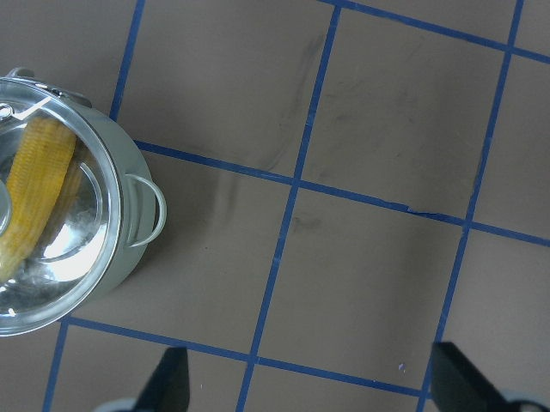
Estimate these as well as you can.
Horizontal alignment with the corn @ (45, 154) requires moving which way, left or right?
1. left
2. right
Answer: 1
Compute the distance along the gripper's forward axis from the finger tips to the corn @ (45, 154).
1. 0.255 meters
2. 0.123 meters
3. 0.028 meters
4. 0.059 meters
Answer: 1
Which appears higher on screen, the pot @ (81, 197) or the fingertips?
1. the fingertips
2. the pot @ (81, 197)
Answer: 2
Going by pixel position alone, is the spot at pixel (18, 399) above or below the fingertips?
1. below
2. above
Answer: 1
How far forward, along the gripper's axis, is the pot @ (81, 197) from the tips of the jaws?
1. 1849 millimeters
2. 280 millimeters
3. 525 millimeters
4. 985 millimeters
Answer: 2
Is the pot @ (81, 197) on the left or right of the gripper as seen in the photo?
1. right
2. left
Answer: 2
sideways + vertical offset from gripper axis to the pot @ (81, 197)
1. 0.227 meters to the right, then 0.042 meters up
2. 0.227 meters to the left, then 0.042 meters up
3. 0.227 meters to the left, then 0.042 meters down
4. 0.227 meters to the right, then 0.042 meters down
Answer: 2
